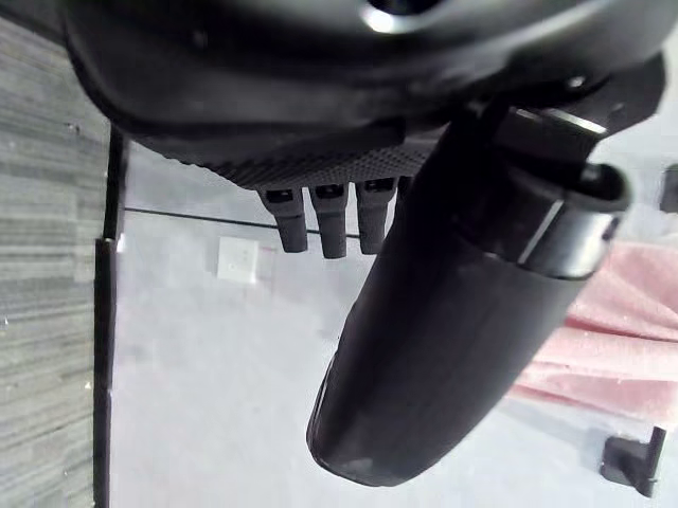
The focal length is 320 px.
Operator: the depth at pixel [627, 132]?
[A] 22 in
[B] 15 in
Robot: [B]
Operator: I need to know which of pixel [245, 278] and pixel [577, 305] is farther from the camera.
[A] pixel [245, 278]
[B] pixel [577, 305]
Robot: [A]
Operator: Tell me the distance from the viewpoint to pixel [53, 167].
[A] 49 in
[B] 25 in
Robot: [B]
